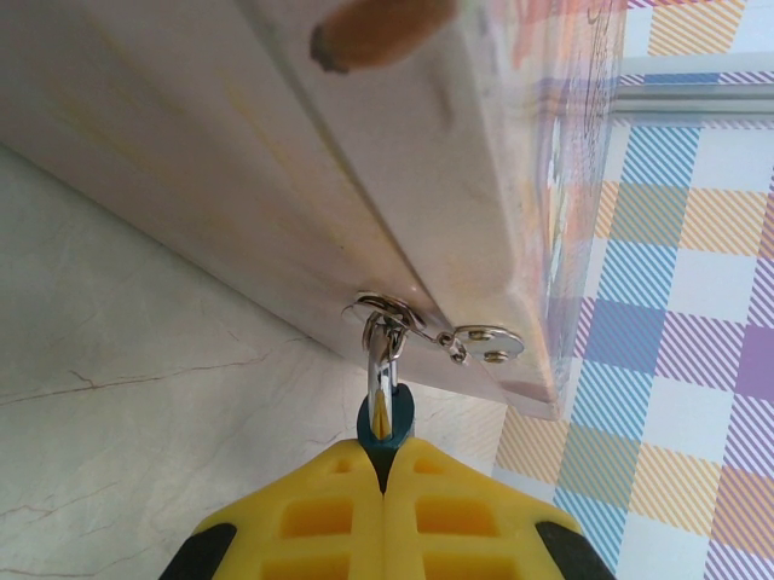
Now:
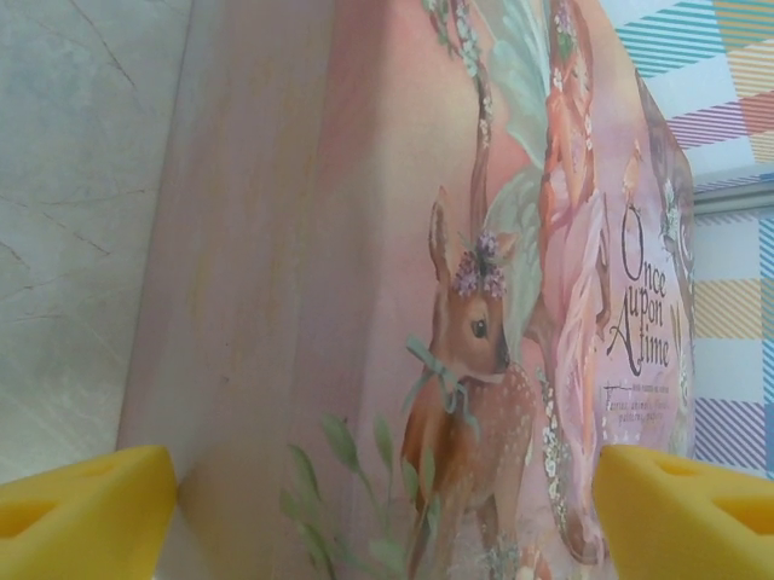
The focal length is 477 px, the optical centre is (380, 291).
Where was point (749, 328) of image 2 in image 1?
[600, 227]
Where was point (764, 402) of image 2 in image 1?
[597, 297]
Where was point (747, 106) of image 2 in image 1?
out of view
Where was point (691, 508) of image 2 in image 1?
on the gripper
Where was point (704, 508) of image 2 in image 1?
on the gripper
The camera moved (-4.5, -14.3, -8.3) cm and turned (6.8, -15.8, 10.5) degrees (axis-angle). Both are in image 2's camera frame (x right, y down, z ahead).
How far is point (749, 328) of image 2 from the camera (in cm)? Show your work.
In image 1: (600, 227)
Lens distortion: small
Corrected for the turn = (600, 227) rotated by (-6.8, 15.8, -10.5) degrees = (768, 218)
Disparity in y = 218 − 328 = -110 px
Pixels from centre = 218 − 291 = -73 px
Depth = (focal length × move down − pixels from centre × move ahead) ÷ disparity = (477 × (-14.3) − (-73) × (-8.3)) ÷ (-110) = (-6821.1 − 605.9) ÷ (-110) = -7427 ÷ (-110) = 67.5 cm
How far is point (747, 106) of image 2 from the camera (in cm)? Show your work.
In image 1: out of view, so can't triangulate
Estimated depth ≈ 50.6 cm
